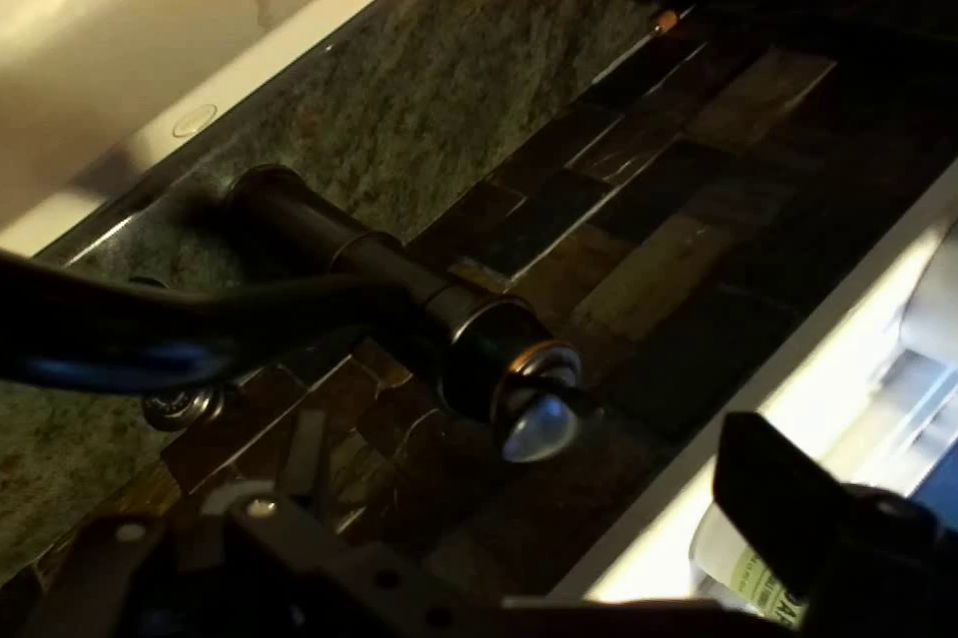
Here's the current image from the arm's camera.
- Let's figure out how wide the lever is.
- About 3.1 cm
